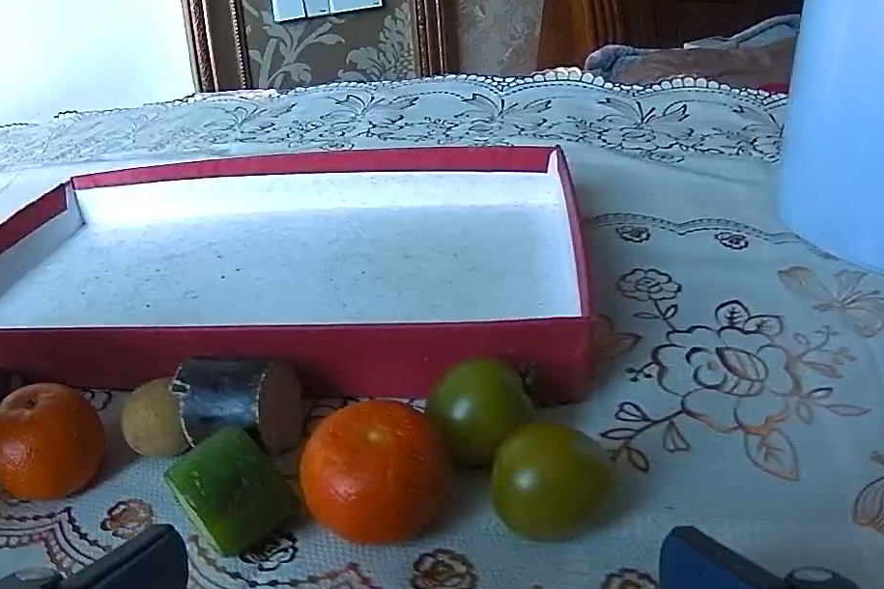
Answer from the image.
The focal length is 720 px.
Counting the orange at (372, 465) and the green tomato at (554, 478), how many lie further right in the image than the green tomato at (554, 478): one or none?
None

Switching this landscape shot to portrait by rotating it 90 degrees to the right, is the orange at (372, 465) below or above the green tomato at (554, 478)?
Above

